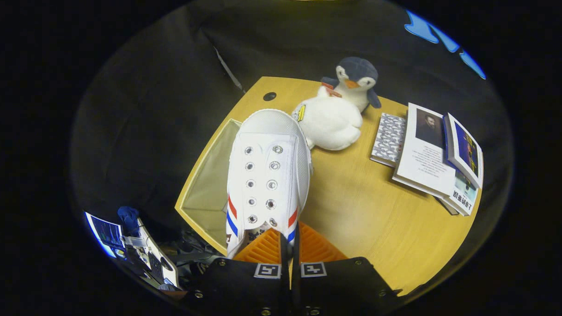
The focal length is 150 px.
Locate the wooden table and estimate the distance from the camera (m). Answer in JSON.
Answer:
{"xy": [360, 209], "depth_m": 0.315}

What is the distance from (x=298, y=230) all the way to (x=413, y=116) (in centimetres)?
43.9

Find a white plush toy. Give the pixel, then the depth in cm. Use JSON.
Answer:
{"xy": [330, 124], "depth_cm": 32.6}

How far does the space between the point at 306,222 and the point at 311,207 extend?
47mm

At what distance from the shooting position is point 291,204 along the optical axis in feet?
0.38

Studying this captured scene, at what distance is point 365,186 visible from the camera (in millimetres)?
334

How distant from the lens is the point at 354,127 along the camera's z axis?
32.1cm

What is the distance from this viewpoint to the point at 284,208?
0.12 meters

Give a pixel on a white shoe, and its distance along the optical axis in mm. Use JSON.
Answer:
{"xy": [269, 177], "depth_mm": 123}

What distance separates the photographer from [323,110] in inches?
13.04

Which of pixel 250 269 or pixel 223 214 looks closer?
pixel 250 269

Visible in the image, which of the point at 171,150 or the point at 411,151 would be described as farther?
the point at 171,150

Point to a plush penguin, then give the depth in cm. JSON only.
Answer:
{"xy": [356, 82], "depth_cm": 27.4}

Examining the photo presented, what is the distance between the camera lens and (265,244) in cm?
9.5

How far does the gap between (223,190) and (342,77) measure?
466 mm

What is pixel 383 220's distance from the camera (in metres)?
0.28

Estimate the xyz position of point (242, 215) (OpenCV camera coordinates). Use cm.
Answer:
(-3.4, 5.6, 11.9)

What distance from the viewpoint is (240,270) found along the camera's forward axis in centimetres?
5.6

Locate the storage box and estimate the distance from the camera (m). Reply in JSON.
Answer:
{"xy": [208, 190], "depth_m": 0.349}

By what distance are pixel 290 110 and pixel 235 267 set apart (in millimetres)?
539

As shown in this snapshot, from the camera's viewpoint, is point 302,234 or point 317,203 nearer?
point 302,234

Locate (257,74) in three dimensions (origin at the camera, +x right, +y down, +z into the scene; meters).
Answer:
(-0.144, -0.551, 0.738)
